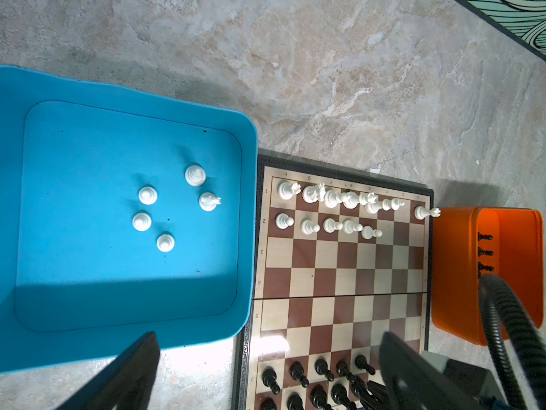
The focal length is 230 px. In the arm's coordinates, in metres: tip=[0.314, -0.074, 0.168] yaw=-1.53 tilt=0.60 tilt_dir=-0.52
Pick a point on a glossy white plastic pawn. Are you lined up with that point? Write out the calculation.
Glossy white plastic pawn: at (194, 174)
Where the gripper would land if it went straight down: (214, 268)
Offset right in the picture ≈ -0.021 m
Offset up in the picture ≈ 0.089 m
Picture right, in the arm's axes = (cos(yaw), sin(yaw)) = (cos(-1.53), sin(-1.53)) = (0.041, -0.999)
Picture up, in the arm's axes = (-sin(yaw), cos(yaw)) = (0.999, 0.041)
Move = offset right * picture right + offset up * picture up = -0.021 * (0.041, -0.999) + 0.089 * (0.999, 0.041) = (0.088, 0.025) m
Target = tip + move = (0.314, -0.074) + (0.088, 0.025) = (0.402, -0.049) m
Length of the move = sqrt(0.088^2 + 0.025^2) = 0.091 m
Lined up (within 0.02 m)? 0.091 >= 0.02, so no
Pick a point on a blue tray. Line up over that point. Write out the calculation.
Blue tray: at (67, 282)
Where the gripper would land if it went straight down: (214, 268)
Offset right in the picture ≈ -0.124 m
Offset up in the picture ≈ -0.003 m
Picture right, in the arm's axes = (cos(yaw), sin(yaw)) = (cos(-1.53), sin(-1.53)) = (0.041, -0.999)
Picture up, in the arm's axes = (-sin(yaw), cos(yaw)) = (0.999, 0.041)
Move = offset right * picture right + offset up * picture up = -0.124 * (0.041, -0.999) + (-0.003) * (0.999, 0.041) = (-0.008, 0.124) m
Target = tip + move = (0.314, -0.074) + (-0.008, 0.124) = (0.306, 0.050) m
Length of the move = sqrt((-0.008)^2 + 0.124^2) = 0.124 m
Already lined up (within 0.02 m)? 0.124 >= 0.02, so no
